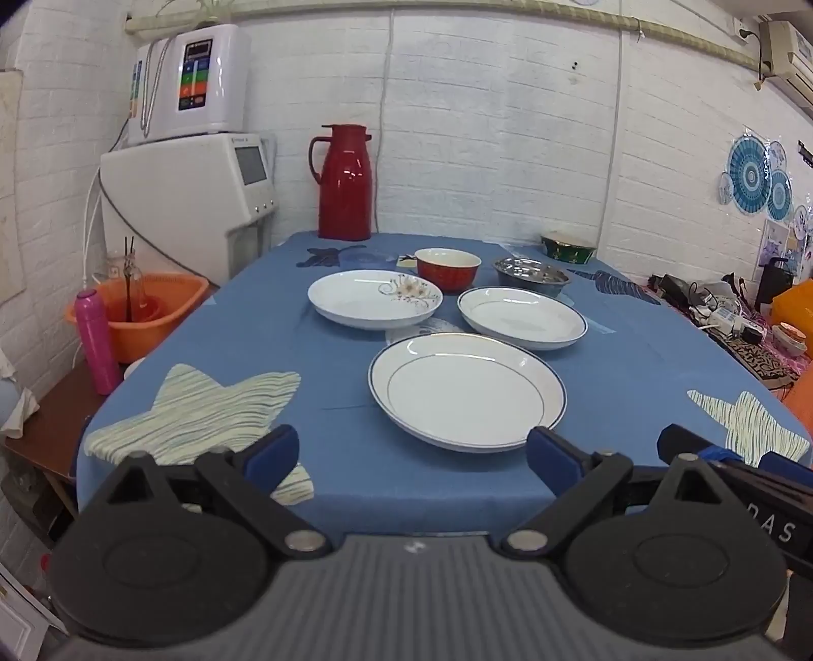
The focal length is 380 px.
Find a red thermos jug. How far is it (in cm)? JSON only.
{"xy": [344, 183], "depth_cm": 85.7}
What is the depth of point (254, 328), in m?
0.444
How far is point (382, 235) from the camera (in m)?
0.980
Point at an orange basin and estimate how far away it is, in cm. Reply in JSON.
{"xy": [145, 310], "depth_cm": 70.2}
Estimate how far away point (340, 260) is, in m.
0.719
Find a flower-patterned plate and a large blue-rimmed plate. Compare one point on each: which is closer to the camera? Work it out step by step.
Flower-patterned plate: at (374, 298), depth ≈ 55.2 cm
Large blue-rimmed plate: at (467, 390), depth ≈ 35.7 cm
Compare the depths: 35.7 < 55.2
Closer to the camera: large blue-rimmed plate
